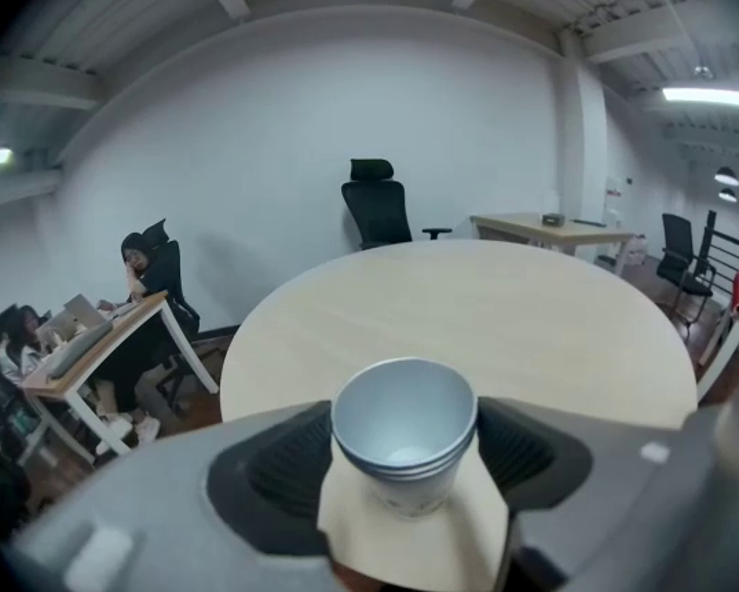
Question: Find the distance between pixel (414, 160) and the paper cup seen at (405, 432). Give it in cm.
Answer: 161.9 centimetres

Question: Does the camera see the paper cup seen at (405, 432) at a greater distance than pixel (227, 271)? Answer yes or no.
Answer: no

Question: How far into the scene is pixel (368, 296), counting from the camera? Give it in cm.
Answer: 42.7 centimetres

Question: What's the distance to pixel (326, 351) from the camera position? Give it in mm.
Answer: 288 millimetres

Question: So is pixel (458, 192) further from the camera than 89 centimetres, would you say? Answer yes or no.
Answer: yes

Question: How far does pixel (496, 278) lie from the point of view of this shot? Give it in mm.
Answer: 414 millimetres

